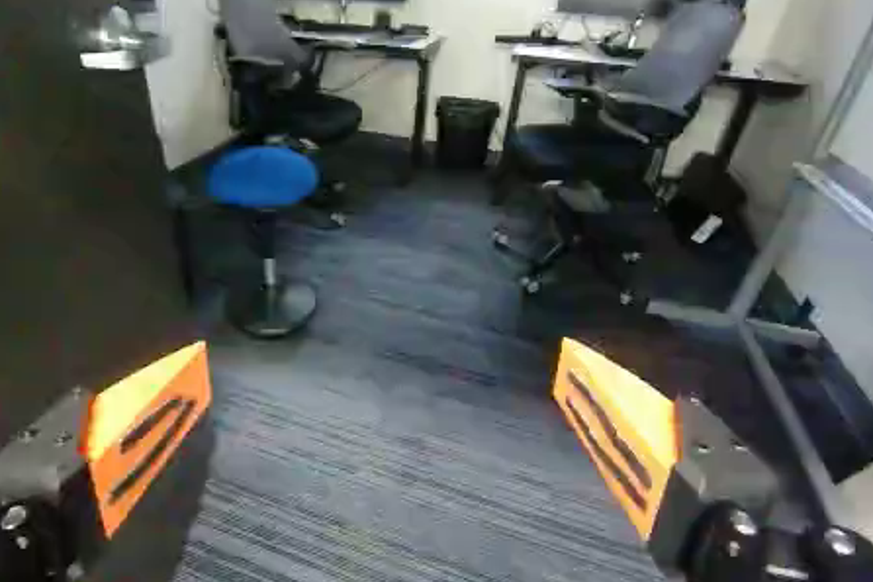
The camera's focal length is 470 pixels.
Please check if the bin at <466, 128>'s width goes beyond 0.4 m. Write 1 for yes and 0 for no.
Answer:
0
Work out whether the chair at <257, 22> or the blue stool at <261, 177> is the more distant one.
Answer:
The chair.
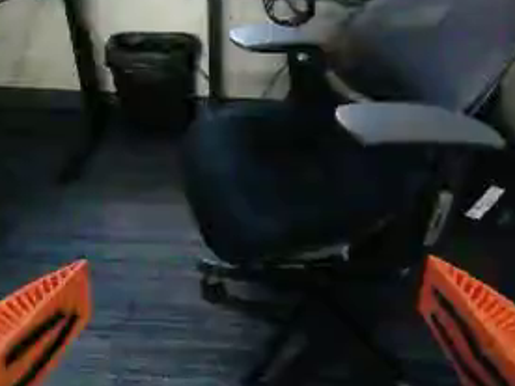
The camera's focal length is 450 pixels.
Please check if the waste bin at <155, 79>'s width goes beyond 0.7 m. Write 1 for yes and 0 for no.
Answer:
0
